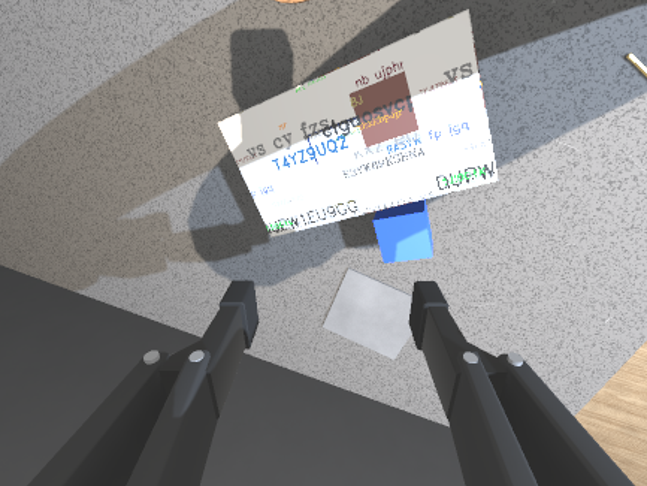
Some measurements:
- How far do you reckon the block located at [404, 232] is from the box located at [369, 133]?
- 0.083 m
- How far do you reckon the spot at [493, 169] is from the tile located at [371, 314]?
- 0.203 m
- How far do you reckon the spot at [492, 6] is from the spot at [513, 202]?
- 0.143 m
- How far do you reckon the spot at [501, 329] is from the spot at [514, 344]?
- 0.023 m
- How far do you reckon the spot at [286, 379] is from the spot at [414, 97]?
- 0.584 m
